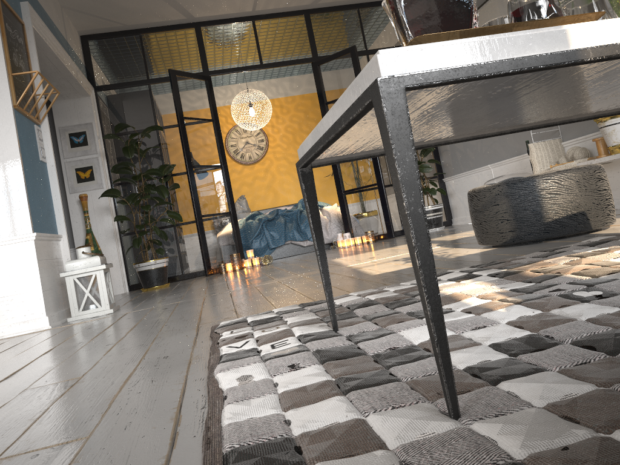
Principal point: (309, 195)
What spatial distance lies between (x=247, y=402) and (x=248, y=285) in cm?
271

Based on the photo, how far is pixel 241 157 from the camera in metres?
9.01

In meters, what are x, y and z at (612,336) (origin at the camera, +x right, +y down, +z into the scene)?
(0.50, 0.23, 0.89)

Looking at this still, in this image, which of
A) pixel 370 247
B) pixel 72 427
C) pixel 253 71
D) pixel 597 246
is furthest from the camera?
pixel 253 71

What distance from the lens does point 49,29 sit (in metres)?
4.75

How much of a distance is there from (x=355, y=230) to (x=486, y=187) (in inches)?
144

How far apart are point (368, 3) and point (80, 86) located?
143 inches

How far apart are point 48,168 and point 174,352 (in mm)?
2785

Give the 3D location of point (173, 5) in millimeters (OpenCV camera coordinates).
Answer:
(-1506, -2098, 5909)

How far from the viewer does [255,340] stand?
1.44 meters

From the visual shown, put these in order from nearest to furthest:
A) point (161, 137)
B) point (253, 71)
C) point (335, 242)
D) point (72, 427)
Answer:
point (72, 427), point (161, 137), point (335, 242), point (253, 71)

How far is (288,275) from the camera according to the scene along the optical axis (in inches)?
151

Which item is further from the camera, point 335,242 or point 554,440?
point 335,242

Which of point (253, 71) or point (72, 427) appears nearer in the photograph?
point (72, 427)

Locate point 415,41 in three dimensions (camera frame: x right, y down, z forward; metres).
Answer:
(0.15, -0.22, 0.76)

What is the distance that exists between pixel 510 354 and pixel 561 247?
1379 millimetres

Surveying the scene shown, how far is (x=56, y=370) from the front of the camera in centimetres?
172

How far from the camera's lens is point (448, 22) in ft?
2.69

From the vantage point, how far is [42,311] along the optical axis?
3286mm

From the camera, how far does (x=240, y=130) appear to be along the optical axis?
29.7 feet

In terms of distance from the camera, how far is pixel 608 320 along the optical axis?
999 millimetres

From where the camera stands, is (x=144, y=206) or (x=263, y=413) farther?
(x=144, y=206)

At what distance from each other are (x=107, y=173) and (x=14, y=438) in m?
5.34
